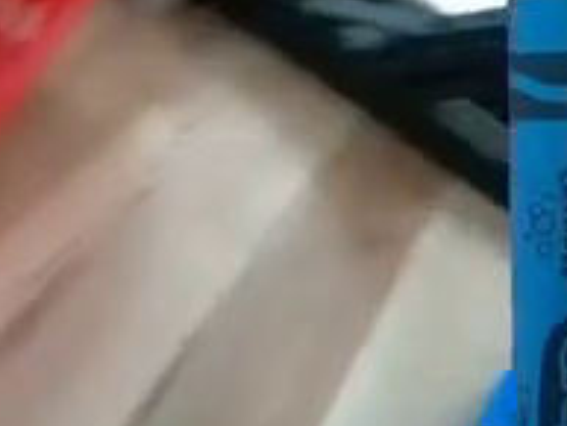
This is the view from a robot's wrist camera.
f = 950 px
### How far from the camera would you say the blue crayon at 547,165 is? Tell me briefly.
About 9.0 cm.

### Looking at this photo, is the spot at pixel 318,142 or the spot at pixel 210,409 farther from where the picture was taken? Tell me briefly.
The spot at pixel 318,142 is further away.

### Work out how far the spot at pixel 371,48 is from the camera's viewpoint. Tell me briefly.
The spot at pixel 371,48 sits about 37.4 cm away.

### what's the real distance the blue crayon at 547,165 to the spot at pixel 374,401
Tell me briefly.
I'd say 20.4 cm.

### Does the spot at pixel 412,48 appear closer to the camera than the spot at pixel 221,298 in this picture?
no

